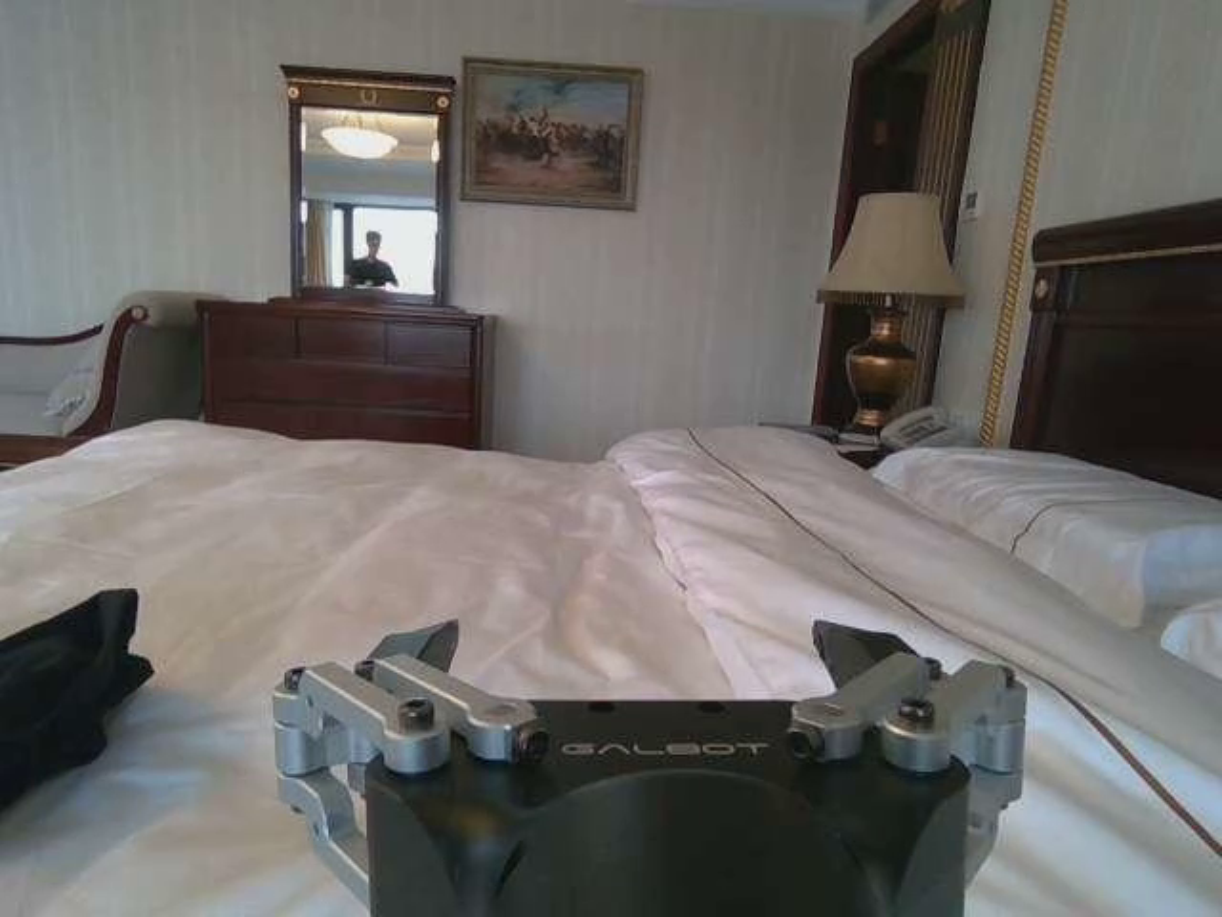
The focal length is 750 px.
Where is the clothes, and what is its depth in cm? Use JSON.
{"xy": [58, 690], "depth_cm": 46.9}
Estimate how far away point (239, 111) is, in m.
3.308
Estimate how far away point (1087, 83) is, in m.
1.773
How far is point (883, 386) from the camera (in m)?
2.295
